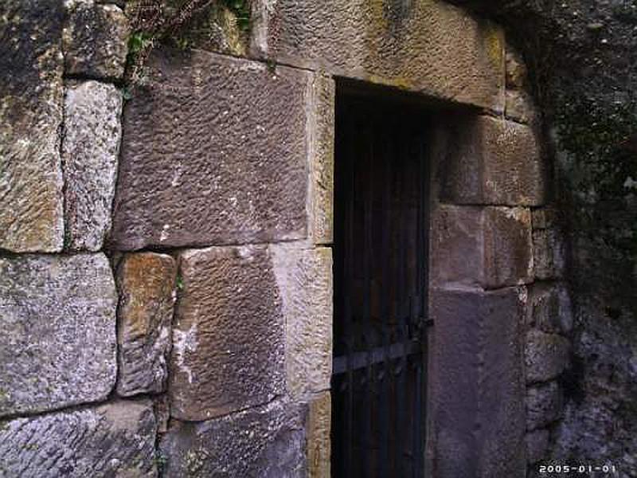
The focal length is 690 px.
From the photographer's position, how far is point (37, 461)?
1438 millimetres

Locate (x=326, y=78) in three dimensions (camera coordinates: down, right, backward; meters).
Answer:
(-0.48, 0.02, -2.05)

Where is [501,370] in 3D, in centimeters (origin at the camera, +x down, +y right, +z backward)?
(56, 78, -295)

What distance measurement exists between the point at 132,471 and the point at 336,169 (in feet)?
5.20

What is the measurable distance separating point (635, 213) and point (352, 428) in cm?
152

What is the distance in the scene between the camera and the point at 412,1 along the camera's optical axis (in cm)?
239

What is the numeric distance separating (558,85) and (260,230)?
5.76 ft

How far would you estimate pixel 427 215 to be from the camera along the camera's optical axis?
3000mm

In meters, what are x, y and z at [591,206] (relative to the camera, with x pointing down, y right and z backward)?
(-0.14, 1.22, -3.09)

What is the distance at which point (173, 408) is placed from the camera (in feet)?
5.59

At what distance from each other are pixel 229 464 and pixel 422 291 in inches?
56.3

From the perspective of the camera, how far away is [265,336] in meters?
1.90

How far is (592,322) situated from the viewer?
3.21m

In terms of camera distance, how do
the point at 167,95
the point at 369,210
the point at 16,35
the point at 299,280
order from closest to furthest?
the point at 16,35, the point at 167,95, the point at 299,280, the point at 369,210

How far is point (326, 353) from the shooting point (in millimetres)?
2076

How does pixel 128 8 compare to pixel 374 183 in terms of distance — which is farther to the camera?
pixel 374 183

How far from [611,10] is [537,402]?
1.72 metres

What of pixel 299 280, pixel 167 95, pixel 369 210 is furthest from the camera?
pixel 369 210

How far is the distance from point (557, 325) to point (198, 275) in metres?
2.14

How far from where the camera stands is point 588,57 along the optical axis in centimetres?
285

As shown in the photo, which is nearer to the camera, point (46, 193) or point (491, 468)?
point (46, 193)

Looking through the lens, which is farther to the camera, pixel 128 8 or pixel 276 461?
pixel 276 461

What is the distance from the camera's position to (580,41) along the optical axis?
9.27 ft
